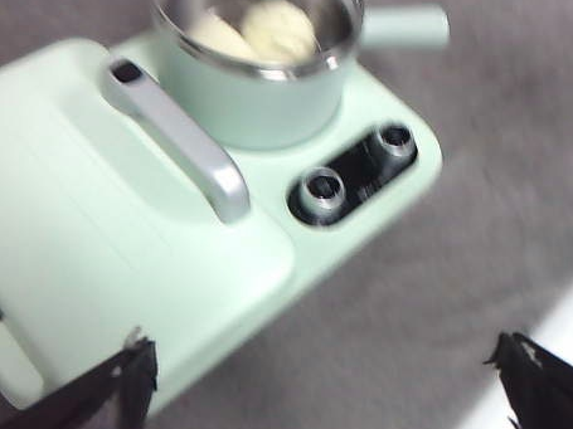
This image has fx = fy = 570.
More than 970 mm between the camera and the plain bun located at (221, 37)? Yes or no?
no
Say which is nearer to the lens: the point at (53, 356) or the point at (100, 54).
the point at (53, 356)
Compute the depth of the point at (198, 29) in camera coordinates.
about 420 mm
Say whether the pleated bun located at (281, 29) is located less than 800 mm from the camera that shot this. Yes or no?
yes
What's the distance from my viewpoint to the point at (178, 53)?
about 402 mm
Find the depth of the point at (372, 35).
about 467 mm
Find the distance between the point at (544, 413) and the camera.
about 97 mm
